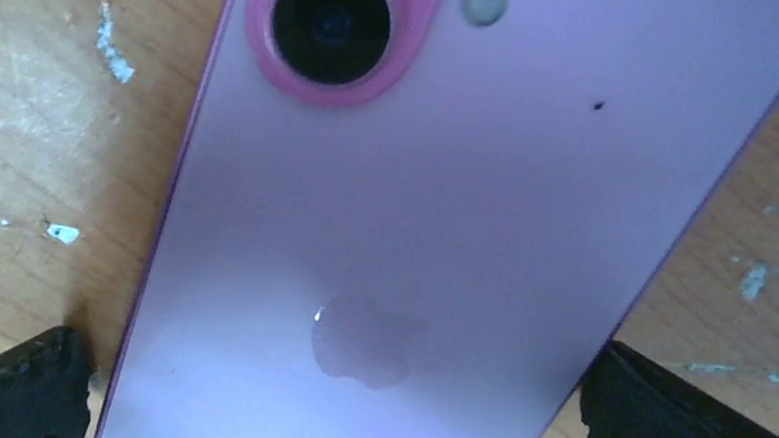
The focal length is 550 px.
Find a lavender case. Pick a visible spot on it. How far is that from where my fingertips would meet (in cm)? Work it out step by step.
Where the fingertips would meet: pixel (339, 356), depth ≈ 9.6 cm
Lavender case: pixel (402, 255), depth ≈ 8.2 cm
Ahead = object depth − fingertip depth = 8.2 − 9.6 = -1.4 cm
Right of the fingertips ≈ 0.9 cm
Down from the fingertips ≈ -2.0 cm
Distance = √(ahead² + right² + down²) = √((-1.4)² + 0.9² + (-2.0)²) = 2.6 cm
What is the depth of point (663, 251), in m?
0.081
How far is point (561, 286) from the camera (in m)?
0.083
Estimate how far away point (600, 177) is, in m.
0.076
